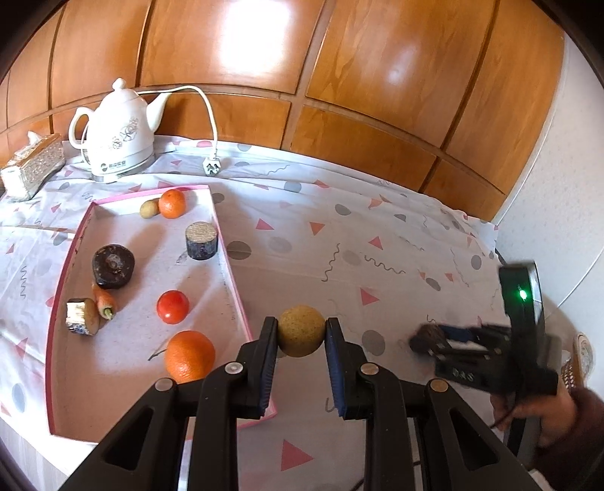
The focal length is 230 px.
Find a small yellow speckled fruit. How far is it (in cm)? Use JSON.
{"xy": [301, 333], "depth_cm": 10.4}
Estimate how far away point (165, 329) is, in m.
0.175
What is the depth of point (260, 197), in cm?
35.9
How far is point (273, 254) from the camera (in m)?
0.282
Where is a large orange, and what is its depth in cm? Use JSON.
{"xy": [189, 357], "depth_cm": 13.3}
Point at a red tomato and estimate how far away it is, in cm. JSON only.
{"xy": [173, 304], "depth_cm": 17.1}
